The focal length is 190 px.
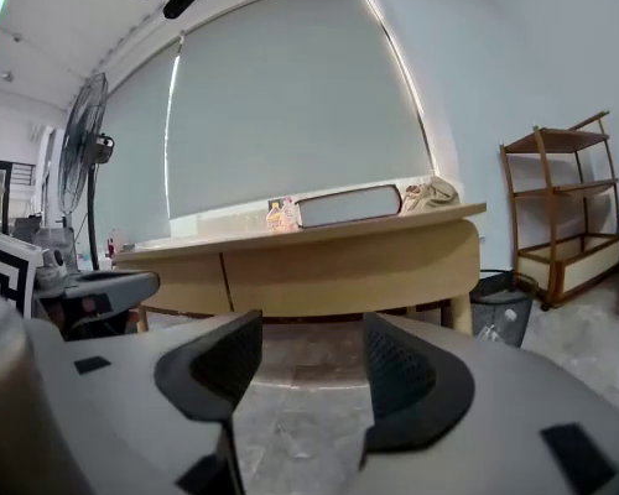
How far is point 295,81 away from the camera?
84.9 centimetres

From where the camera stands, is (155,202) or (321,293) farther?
(155,202)

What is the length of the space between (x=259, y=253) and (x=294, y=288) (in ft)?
0.241

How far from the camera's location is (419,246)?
233 mm

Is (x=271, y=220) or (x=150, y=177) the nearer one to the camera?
(x=271, y=220)

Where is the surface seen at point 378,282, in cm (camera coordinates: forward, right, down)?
(25.3, 9.5, 5.1)

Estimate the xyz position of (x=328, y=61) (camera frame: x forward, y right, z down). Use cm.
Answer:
(79.1, 11.9, -111.8)

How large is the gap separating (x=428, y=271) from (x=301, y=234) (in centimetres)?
18.5

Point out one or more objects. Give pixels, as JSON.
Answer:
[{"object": "black bin", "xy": [503, 308]}, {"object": "wooden shelf", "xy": [562, 203]}]

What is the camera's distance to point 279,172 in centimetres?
95.9

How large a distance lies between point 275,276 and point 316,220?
0.107m

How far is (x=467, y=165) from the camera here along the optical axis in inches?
24.17

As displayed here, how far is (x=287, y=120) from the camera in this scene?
35.47 inches

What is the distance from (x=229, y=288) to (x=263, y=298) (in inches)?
2.35

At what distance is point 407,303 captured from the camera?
0.827 ft

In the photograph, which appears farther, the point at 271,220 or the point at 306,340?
the point at 271,220

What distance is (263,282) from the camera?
0.922ft

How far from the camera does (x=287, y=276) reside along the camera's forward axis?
0.272 metres
